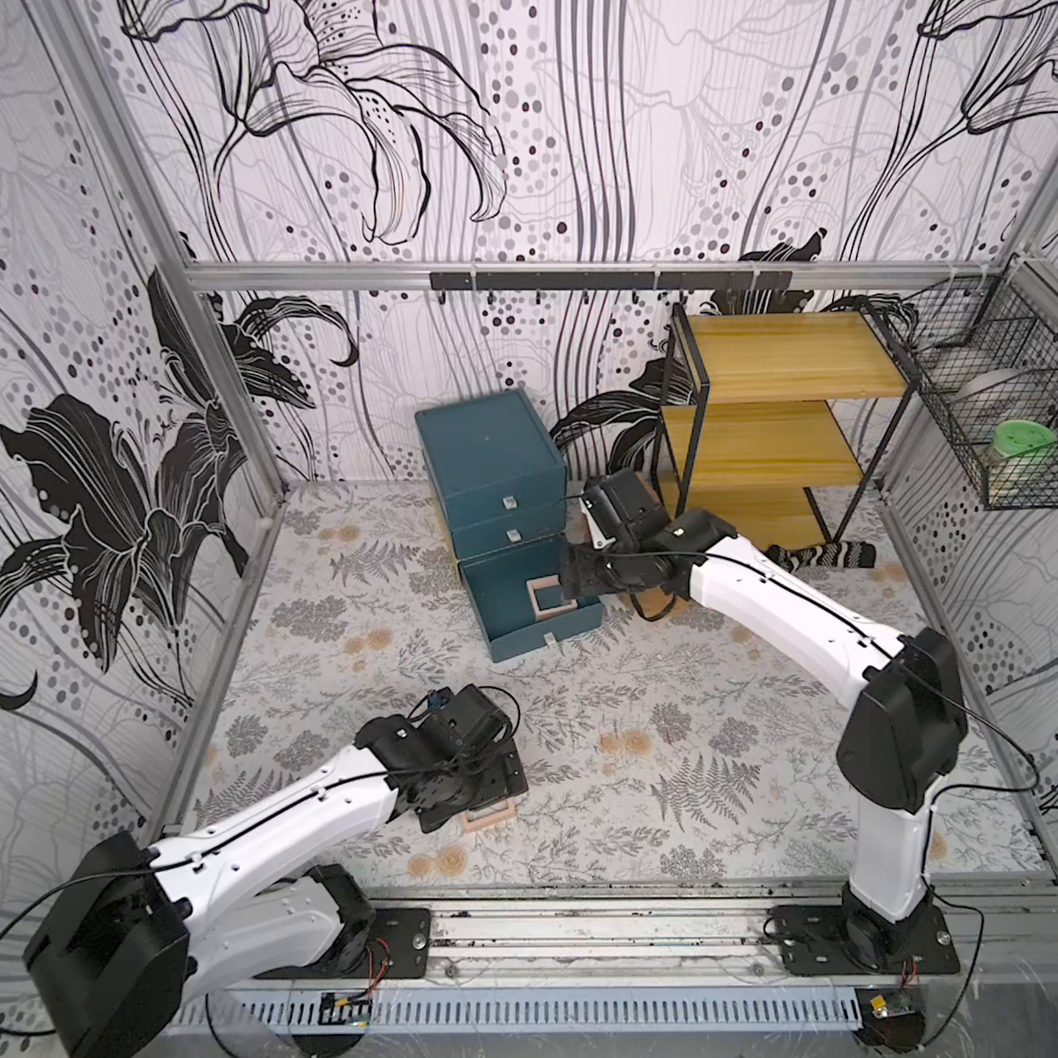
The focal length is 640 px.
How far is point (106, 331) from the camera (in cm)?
80.1
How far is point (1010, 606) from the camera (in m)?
0.950
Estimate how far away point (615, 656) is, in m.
1.006
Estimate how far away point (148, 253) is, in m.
0.883
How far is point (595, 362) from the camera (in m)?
1.087
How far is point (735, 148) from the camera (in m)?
0.830
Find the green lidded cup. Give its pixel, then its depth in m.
(1011, 438), 0.806 m
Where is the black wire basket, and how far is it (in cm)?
(1033, 395), 80.4 cm
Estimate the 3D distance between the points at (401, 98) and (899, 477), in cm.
104.6
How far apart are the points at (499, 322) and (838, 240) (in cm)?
51.1
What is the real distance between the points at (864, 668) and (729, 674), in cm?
49.6
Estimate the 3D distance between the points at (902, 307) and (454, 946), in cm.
109.7
